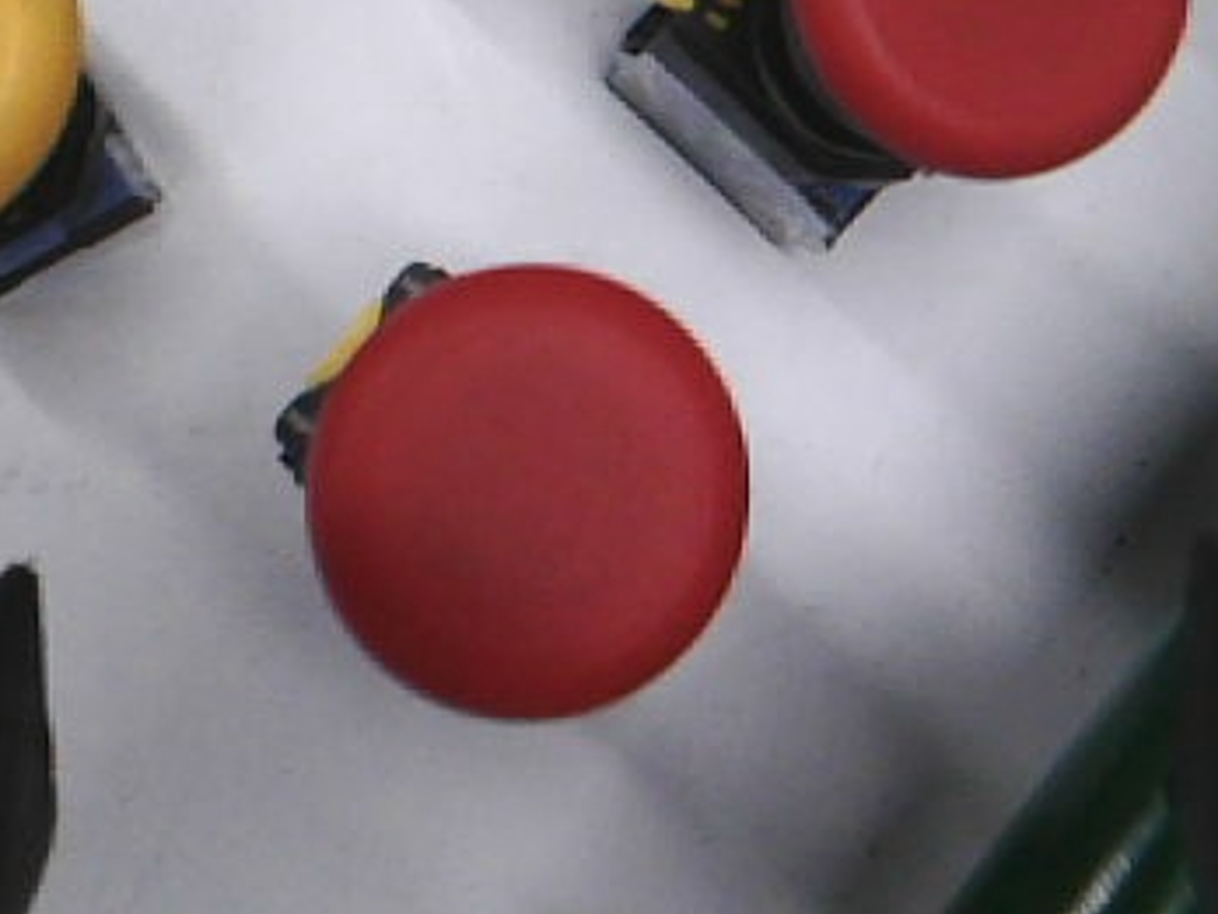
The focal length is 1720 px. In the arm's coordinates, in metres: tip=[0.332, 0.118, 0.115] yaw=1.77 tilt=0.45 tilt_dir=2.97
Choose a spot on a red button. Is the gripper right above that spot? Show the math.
Red button: pixel (526, 467)
Where the gripper would land: (535, 690)
Error right in the image ≈ -0.001 m
Error up in the image ≈ 0.019 m
Image right, in the arm's axes = (cos(yaw), sin(yaw)) = (cos(1.77), sin(1.77)) = (-0.198, 0.980)
Image up, in the arm's axes = (-sin(yaw), cos(yaw)) = (-0.980, -0.198)
Move = error right × image right + error up × image up = -0.001 × (-0.198, 0.980) + 0.019 × (-0.980, -0.198) = (-0.018, -0.005) m
Goal = tip + move = (0.332, 0.118) + (-0.018, -0.005) = (0.314, 0.113) m
Distance to move = √((-0.018)² + (-0.005)²) = 0.019 m
Lined up (within 0.02 m)? 0.019 < 0.02, so yes
